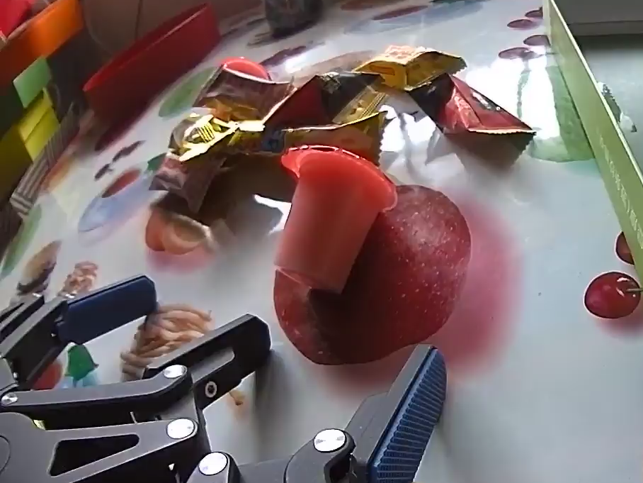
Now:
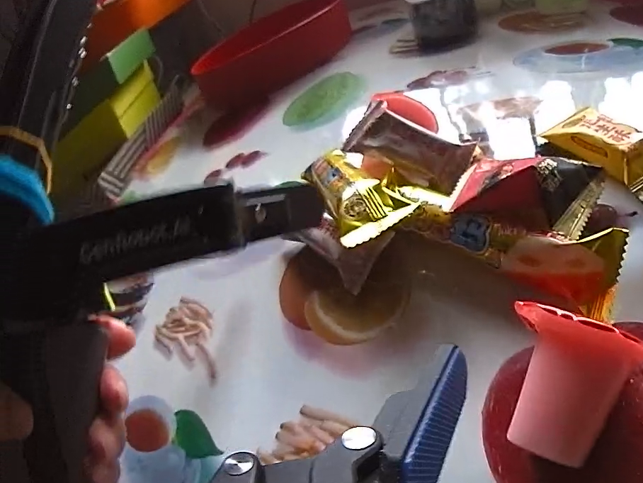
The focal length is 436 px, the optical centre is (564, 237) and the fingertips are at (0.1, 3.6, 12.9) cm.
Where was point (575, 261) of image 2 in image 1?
[347, 139]
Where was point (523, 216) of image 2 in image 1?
[312, 119]
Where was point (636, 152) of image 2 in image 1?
[415, 64]
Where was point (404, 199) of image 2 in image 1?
[230, 126]
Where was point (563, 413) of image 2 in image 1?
[306, 234]
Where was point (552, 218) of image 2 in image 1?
[331, 113]
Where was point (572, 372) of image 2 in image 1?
[314, 199]
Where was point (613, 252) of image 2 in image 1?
[378, 129]
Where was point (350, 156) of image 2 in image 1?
[198, 110]
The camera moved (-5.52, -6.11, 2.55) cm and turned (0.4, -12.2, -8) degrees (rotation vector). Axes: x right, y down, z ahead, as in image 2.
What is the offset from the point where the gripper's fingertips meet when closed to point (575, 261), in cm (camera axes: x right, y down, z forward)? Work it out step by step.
Same point in image 1: (347, 139)
Lens distortion: too large to triangulate
Depth by eye ~ 16.3 cm
Right of the camera = (x - centre x) * depth / focal length = (575 - 564) * 16.3 / 436 = 0.4 cm
Down from the camera = (y - centre y) * depth / focal length = (261 - 237) * 16.3 / 436 = 0.9 cm
From the fingertips = (right, down, depth) - fingertips = (0.4, 0.9, 16.3) - (0.1, 3.6, 12.9) = (0.3, -2.7, 3.4) cm
Would the fingertips close on that exact spot? no
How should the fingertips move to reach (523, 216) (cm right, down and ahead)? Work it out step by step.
Same point in image 1: (312, 119)
Lens distortion: too large to triangulate
Depth by eye ~ 17.4 cm
Right of the camera = (x - centre x) * depth / focal length = (523 - 564) * 17.4 / 436 = -1.6 cm
Down from the camera = (y - centre y) * depth / focal length = (216 - 237) * 17.4 / 436 = -0.8 cm
From the fingertips = (right, down, depth) - fingertips = (-1.6, -0.8, 17.4) - (0.1, 3.6, 12.9) = (-1.7, -4.4, 4.5) cm
Would the fingertips close on that exact spot? no
